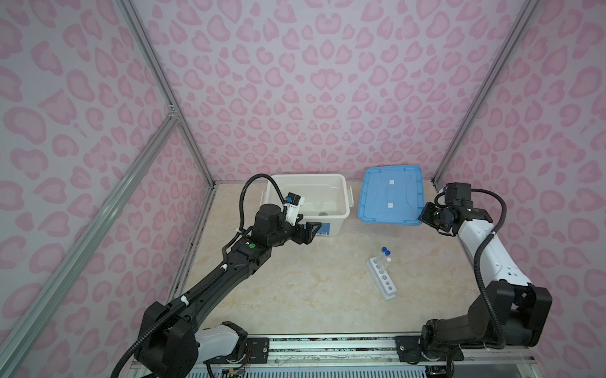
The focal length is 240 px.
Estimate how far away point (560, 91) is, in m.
0.653
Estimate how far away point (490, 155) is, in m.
0.906
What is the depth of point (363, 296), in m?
0.857
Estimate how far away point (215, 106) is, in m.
0.958
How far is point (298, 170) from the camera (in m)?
1.211
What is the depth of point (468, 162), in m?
1.029
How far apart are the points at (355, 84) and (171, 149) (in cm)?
77.0
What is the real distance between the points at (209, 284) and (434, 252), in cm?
86.6
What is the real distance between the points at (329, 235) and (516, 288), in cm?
64.7
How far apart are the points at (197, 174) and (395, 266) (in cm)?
99.8
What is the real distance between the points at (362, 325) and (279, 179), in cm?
63.4
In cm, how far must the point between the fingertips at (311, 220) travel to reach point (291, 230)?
11.6
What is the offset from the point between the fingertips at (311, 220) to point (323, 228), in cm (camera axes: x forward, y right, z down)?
16.0, 4.9, 4.4
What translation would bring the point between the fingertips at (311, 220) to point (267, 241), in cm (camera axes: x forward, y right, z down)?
-17.8, -11.4, 3.9
